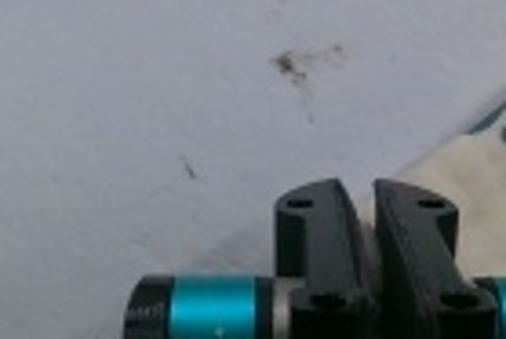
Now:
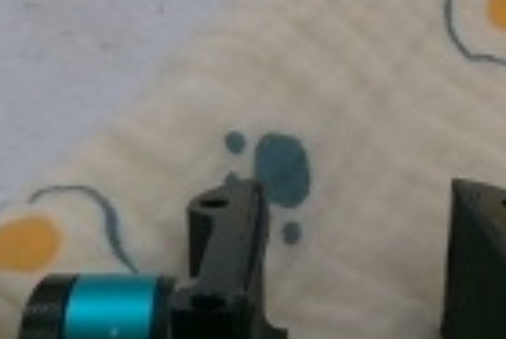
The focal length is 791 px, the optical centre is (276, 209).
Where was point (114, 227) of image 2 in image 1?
out of view
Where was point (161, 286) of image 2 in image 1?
on the gripper
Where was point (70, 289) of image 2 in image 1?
on the gripper
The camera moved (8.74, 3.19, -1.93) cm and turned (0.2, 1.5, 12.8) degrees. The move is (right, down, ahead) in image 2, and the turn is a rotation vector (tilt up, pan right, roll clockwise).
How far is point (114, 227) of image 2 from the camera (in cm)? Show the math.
Match in image 1: out of view, so can't triangulate
Depth by eye ≈ 10.1 cm
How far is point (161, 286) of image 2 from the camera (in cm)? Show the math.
Match in image 1: it moves with the camera, so can't triangulate
Depth by eye ≈ 8.4 cm
